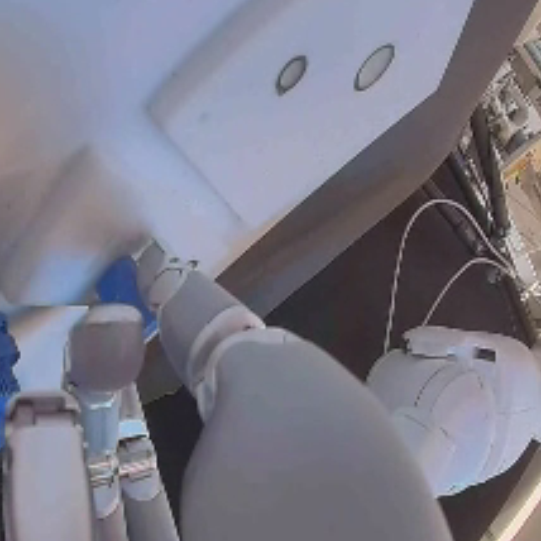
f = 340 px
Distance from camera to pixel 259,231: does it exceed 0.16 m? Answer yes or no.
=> Yes
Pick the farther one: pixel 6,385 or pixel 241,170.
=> pixel 241,170
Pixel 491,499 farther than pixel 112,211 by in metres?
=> 1.017
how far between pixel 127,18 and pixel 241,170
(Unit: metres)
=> 0.079
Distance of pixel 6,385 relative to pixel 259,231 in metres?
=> 0.175
